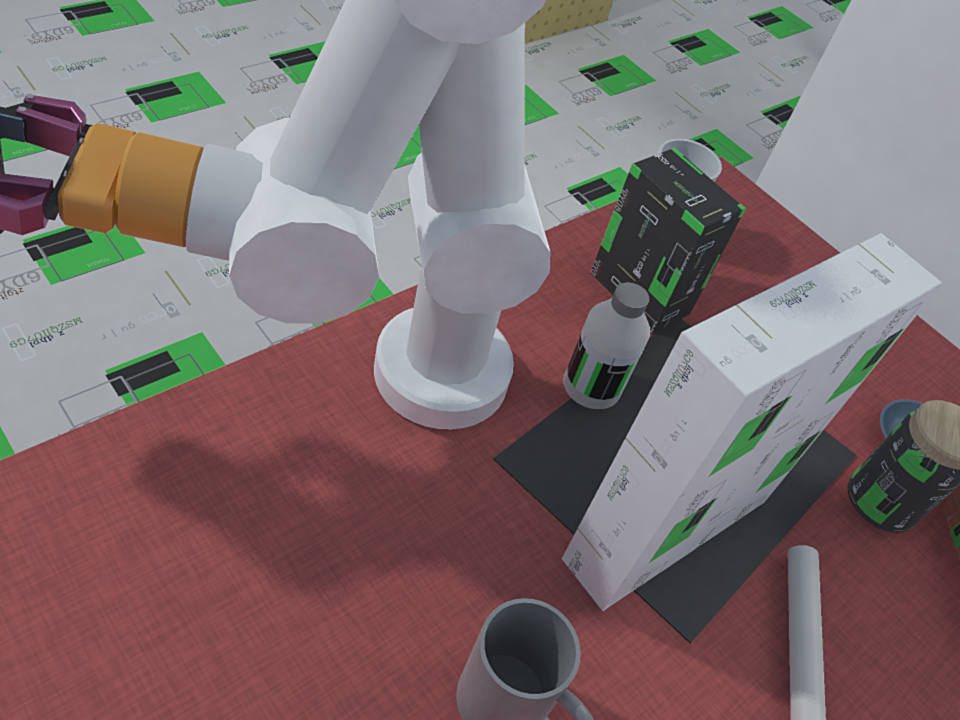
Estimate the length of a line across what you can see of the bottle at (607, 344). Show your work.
Physical span ≈ 5.5 cm
Endpoints: (581, 332), (638, 358)
Span in pixels = √((638 − 581)² + (358 − 332)²) = 63 px
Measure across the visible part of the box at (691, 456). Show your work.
Physical span ≈ 33.7 cm
Endpoints: (585, 587), (868, 239)
Span in pixels = √((868 − 585)² + (587 − 239)²) = 449 px
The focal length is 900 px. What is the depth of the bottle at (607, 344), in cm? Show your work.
Depth = focal length × physical span / span in pixels = 900 × 5.5 / 63 = 78.6 cm
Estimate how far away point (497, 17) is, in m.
0.508
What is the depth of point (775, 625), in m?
0.744
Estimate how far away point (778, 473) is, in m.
0.752
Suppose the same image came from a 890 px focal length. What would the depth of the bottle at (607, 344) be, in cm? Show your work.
Depth = focal length × physical span / span in pixels = 890 × 5.5 / 63 = 77.7 cm
